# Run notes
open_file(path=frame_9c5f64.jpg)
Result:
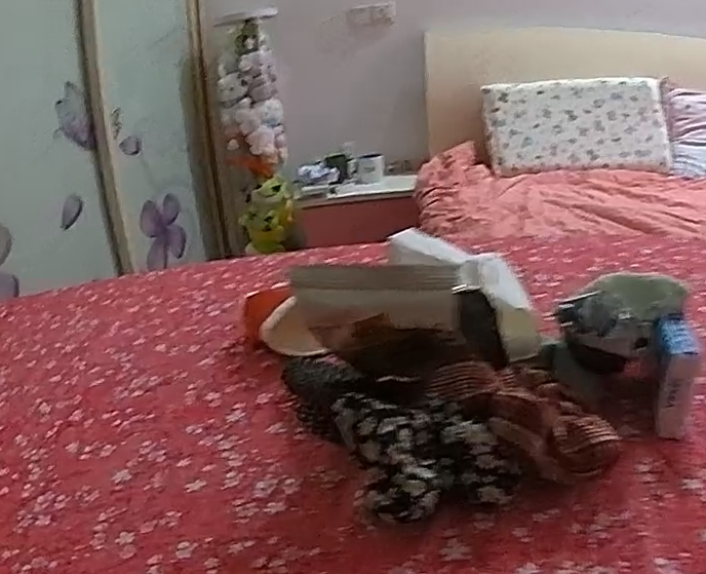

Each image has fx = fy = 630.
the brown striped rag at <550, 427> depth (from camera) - 262 mm
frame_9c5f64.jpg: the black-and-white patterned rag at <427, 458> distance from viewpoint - 265 mm
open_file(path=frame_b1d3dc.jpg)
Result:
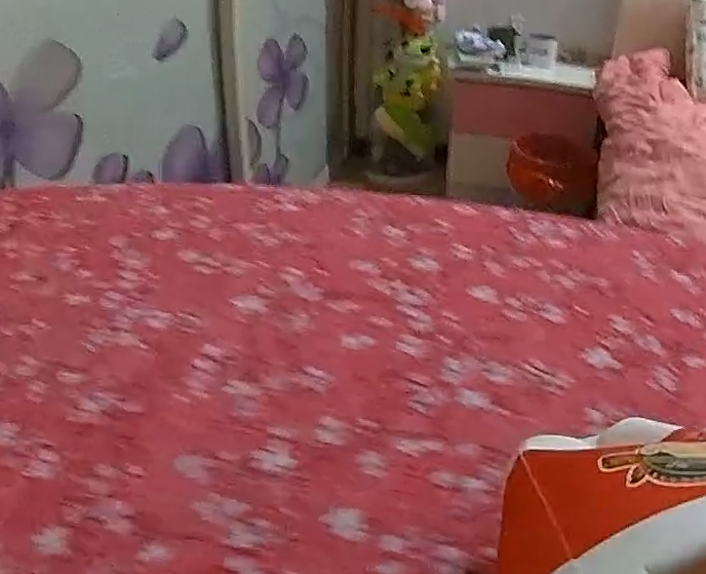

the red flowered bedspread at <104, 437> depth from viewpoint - 222 mm
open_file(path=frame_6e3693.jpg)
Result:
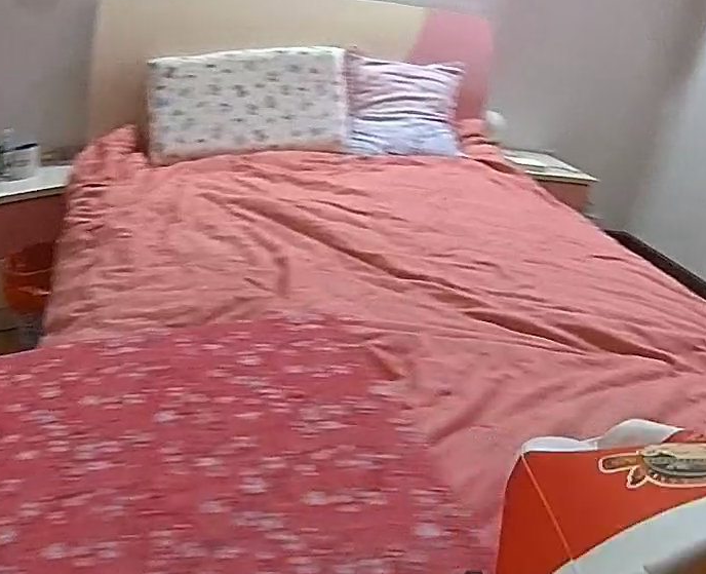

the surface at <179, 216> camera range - 1477 mm
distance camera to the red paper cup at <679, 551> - 78 mm
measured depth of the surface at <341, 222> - 1534 mm
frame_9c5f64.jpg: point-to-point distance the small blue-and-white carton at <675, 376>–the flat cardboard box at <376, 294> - 155 mm
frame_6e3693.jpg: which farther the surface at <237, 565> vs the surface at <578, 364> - the surface at <578, 364>
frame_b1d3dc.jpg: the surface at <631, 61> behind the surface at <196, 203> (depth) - 1253 mm
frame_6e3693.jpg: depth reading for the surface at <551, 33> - 2513 mm
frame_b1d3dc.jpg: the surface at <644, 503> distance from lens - 89 mm
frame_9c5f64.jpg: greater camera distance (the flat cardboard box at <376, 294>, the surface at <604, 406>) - the surface at <604, 406>
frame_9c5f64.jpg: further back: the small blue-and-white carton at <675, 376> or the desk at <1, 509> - the desk
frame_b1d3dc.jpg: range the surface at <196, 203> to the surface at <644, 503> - 340 mm
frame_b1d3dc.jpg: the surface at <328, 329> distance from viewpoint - 266 mm
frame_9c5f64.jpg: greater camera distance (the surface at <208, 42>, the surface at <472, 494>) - the surface at <208, 42>
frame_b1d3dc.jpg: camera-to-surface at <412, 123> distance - 2032 mm
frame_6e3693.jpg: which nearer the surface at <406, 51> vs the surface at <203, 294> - the surface at <203, 294>
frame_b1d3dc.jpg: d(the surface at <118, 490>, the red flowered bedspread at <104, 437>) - 29 mm
